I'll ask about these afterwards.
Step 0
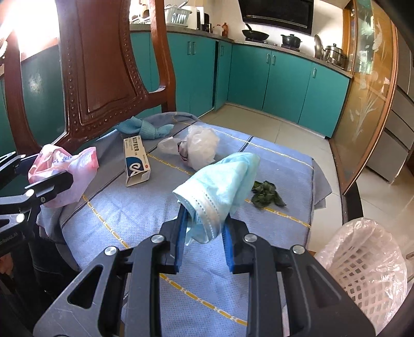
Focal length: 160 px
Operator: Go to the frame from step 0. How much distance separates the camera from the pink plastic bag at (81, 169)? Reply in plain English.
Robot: 0.121 m, roughly.
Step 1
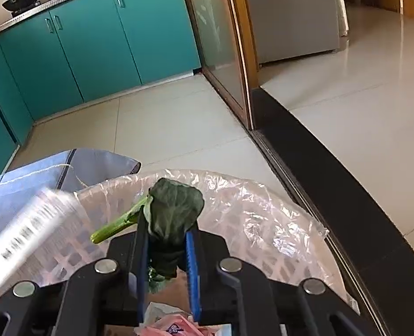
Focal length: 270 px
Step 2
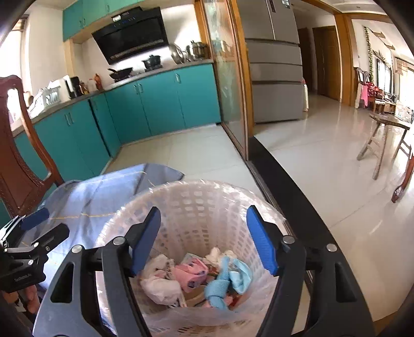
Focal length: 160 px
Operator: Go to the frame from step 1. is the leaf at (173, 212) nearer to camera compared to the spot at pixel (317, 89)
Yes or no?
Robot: yes
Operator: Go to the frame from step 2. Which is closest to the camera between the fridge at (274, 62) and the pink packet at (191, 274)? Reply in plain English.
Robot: Closer: the pink packet
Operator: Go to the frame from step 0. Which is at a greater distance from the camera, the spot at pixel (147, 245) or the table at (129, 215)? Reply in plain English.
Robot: The farther one is the table at (129, 215).
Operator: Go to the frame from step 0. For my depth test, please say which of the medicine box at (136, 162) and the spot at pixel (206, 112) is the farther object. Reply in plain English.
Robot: Probably the spot at pixel (206, 112).
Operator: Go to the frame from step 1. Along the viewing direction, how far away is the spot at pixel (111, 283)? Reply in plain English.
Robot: 0.074 m.
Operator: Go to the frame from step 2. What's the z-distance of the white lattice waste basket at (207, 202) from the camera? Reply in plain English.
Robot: I'd estimate 0.295 m.
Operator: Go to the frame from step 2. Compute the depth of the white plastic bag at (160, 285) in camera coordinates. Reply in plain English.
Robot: 0.205 m, roughly.
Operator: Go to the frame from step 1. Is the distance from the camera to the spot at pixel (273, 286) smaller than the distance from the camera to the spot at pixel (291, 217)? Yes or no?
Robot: yes
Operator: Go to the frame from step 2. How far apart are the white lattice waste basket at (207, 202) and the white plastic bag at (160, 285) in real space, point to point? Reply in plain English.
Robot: About 0.176 m.
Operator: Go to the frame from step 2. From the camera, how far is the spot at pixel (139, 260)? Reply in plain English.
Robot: 0.070 m or so.
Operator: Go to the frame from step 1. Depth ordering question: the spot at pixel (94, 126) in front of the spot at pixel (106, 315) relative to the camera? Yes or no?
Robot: no
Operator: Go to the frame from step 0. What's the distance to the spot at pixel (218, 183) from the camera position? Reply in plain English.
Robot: Somewhere near 0.102 m.
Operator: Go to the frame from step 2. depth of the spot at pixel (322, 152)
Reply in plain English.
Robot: About 1.117 m from the camera.
